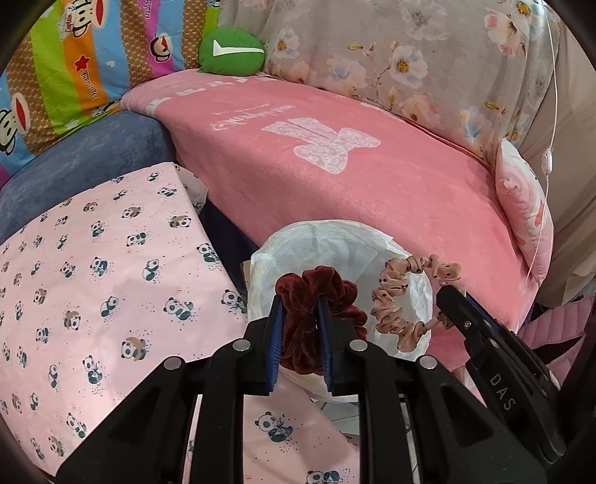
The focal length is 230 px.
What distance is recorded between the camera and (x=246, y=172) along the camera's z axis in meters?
0.46

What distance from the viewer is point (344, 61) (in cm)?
73.9

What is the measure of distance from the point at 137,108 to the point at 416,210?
3.240ft

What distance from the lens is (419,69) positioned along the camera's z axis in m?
0.59

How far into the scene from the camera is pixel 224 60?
835 millimetres

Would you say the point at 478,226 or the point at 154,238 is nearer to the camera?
the point at 154,238

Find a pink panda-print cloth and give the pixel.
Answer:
[93,290]

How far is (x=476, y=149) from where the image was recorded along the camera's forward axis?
65.3 centimetres

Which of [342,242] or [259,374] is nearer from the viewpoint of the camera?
[259,374]

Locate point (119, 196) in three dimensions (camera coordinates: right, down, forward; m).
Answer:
(-0.338, -0.086, 0.329)

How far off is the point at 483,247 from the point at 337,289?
42.9 centimetres

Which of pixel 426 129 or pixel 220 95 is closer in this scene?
pixel 220 95

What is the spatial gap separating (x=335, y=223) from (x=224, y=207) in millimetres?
345

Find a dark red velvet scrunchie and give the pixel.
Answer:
(317, 294)

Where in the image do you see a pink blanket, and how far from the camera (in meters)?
(354, 168), 0.429 meters

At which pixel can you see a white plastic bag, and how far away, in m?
[335,246], 0.379 m

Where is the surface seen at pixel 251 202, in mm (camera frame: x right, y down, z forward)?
(-103, -87, 495)

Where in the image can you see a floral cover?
[410, 48]

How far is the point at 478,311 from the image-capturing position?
108 mm

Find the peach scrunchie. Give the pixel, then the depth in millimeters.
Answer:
(401, 290), 159 millimeters

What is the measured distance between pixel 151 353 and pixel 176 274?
4.26 inches

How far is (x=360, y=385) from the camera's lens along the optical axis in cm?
6.6

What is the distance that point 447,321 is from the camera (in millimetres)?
135
